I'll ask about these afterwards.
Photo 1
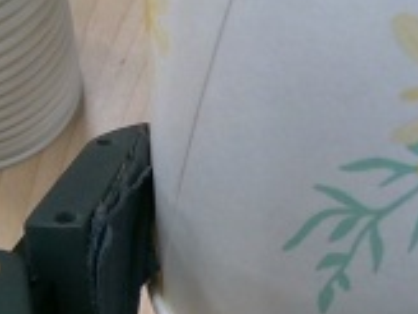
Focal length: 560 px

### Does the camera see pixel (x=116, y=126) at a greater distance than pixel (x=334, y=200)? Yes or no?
yes

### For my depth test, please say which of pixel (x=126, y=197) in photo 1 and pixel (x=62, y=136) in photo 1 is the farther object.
pixel (x=62, y=136) in photo 1

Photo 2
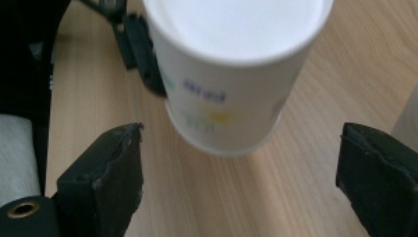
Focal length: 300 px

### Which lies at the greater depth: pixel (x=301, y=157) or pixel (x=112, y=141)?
pixel (x=301, y=157)

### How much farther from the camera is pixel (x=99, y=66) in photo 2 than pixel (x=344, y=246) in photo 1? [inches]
10 in

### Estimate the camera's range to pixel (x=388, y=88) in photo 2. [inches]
9 in

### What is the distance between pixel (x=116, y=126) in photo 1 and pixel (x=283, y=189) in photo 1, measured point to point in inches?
6 in

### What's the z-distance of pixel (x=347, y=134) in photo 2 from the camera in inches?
4 in

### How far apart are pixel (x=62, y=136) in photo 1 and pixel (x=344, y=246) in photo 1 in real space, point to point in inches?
6 in

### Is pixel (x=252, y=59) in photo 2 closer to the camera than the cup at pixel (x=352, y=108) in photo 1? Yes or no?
no

